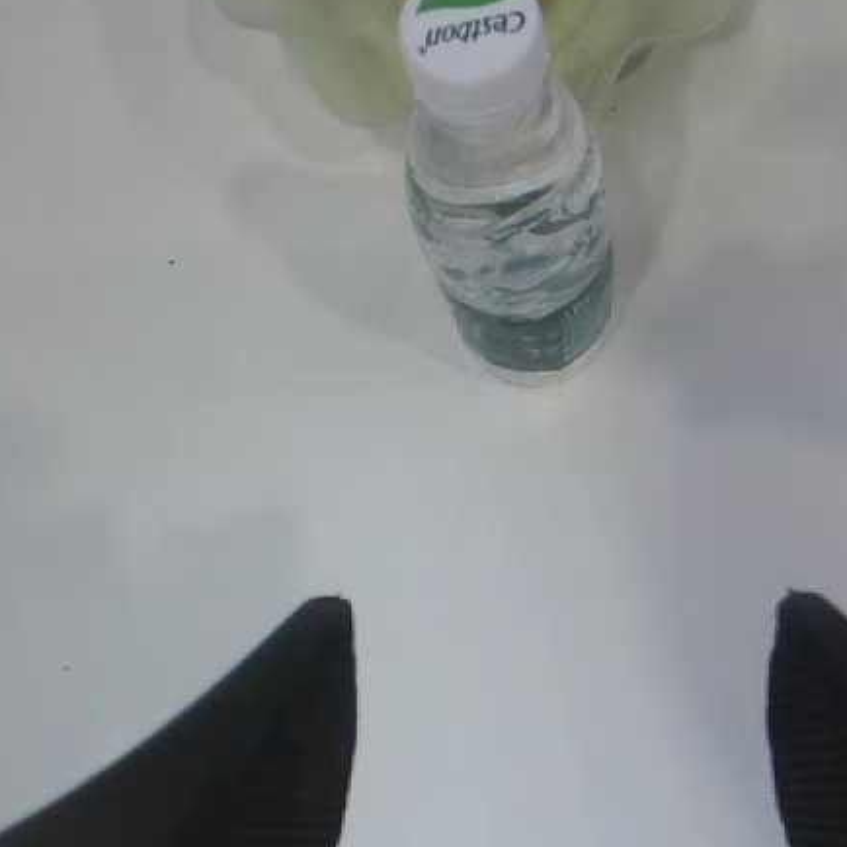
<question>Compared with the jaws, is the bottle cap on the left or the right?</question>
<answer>left</answer>
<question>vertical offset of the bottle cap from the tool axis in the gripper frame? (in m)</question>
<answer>0.075m up</answer>
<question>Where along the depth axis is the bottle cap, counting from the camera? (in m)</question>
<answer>0.207m</answer>
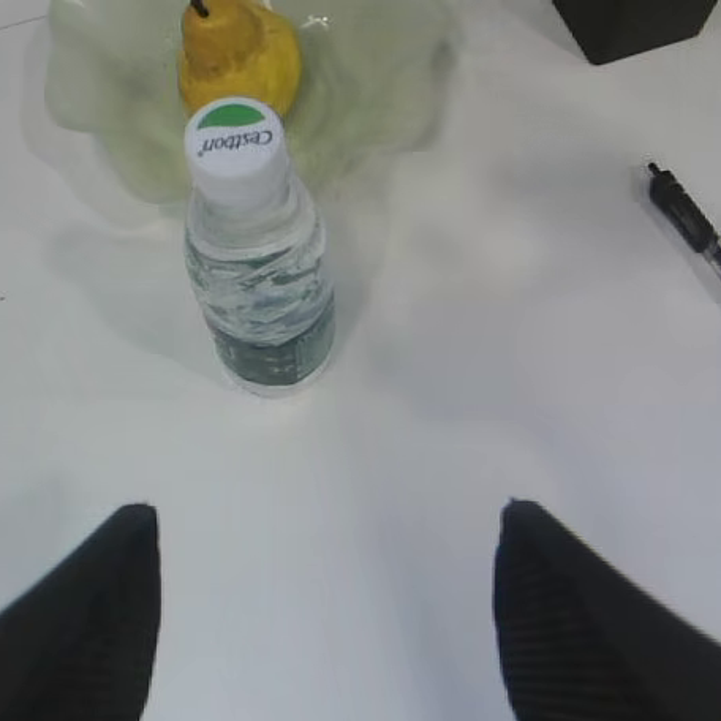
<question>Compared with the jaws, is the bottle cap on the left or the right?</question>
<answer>left</answer>
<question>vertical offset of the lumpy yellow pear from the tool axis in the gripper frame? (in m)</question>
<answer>0.075m up</answer>
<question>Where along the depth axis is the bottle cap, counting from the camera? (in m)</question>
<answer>0.240m</answer>
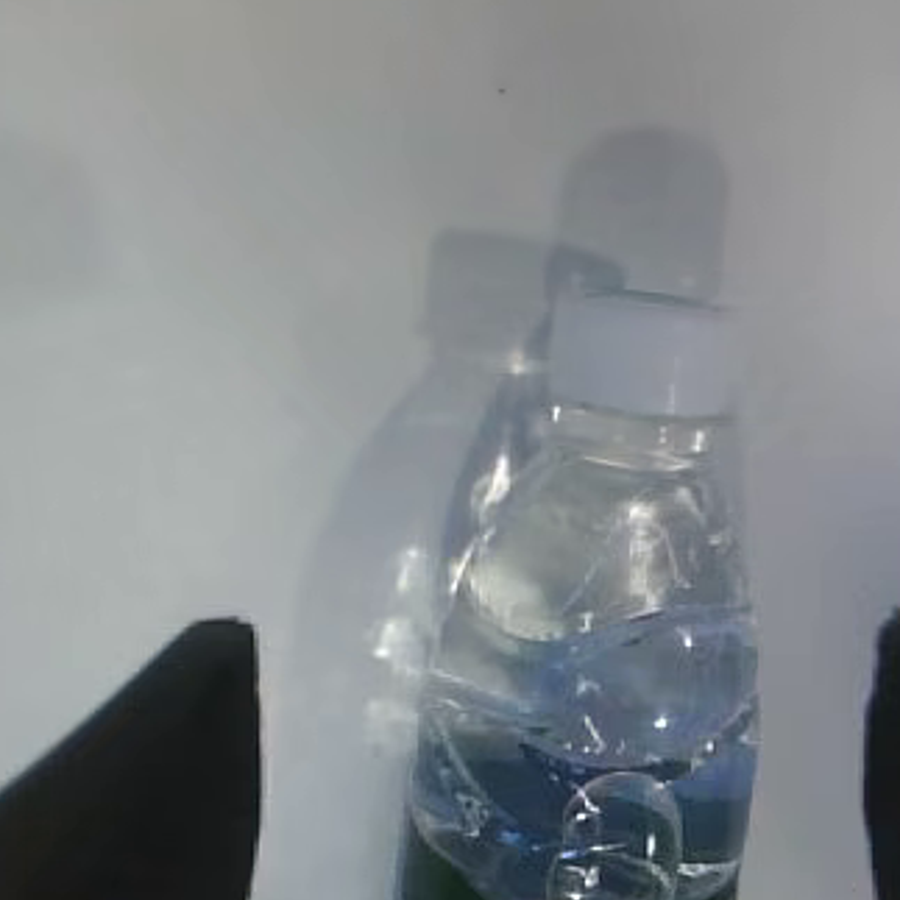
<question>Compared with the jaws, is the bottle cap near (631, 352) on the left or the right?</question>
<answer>right</answer>
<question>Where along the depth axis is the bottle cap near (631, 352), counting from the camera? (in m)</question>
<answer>0.220m</answer>
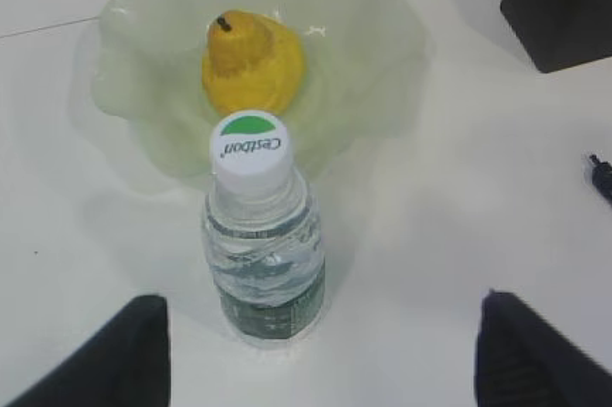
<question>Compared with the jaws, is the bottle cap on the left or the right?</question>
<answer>left</answer>
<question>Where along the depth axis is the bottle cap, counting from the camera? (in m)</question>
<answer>0.263m</answer>
